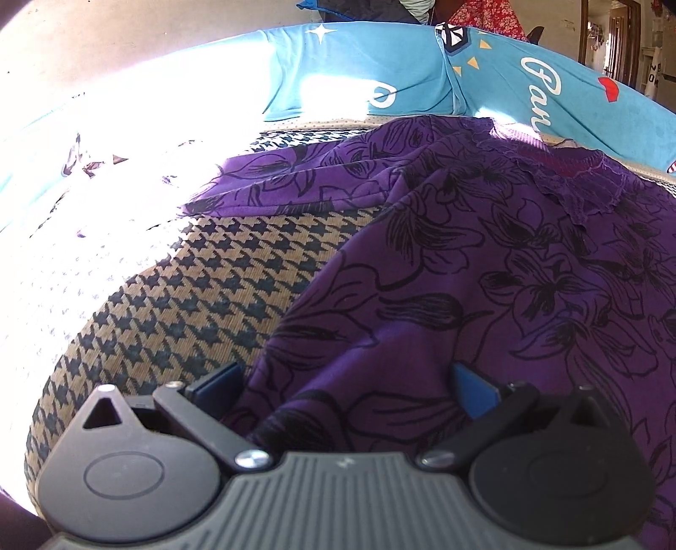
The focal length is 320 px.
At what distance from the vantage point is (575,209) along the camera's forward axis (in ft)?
0.836

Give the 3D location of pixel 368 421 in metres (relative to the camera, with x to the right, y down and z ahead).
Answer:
(0.010, 0.057, 0.130)

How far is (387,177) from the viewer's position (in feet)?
0.827

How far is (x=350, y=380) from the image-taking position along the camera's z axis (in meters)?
0.143

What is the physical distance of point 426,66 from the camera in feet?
1.242

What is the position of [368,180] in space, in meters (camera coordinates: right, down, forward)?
(0.019, -0.095, 0.256)

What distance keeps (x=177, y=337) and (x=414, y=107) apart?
0.444m

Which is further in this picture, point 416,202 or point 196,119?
point 196,119

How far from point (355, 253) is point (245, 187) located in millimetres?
126

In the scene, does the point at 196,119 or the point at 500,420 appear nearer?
the point at 500,420

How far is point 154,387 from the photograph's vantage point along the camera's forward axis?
14.7 cm

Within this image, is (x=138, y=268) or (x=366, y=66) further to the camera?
(x=366, y=66)

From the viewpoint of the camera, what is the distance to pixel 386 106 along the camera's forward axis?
419 millimetres

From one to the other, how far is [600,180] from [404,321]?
0.365m

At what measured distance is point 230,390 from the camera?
12.2 centimetres

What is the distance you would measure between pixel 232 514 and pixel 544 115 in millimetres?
597

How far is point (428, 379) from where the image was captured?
0.142 meters

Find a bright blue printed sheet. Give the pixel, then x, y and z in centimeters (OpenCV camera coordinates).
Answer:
(380, 76), at (5.2, -32.6, 39.5)
